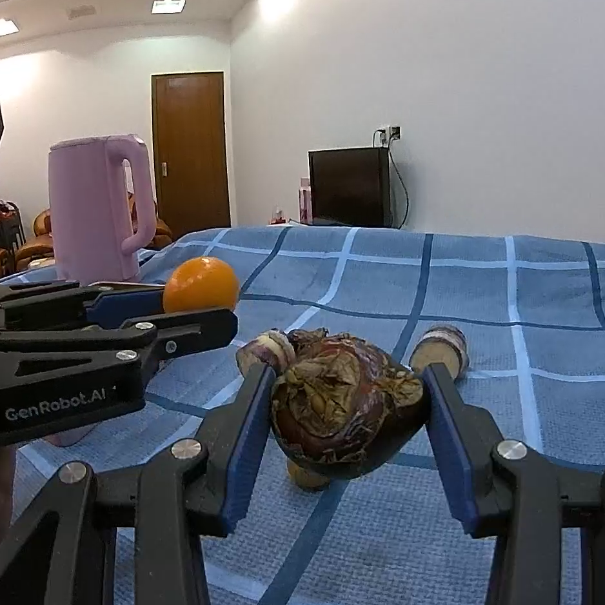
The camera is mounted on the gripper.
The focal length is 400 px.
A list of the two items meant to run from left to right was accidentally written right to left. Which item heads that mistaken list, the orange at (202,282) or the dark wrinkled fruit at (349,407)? the dark wrinkled fruit
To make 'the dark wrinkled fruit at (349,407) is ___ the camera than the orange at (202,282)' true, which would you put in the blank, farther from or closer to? closer to
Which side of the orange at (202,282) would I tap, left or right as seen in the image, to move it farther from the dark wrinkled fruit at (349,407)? right
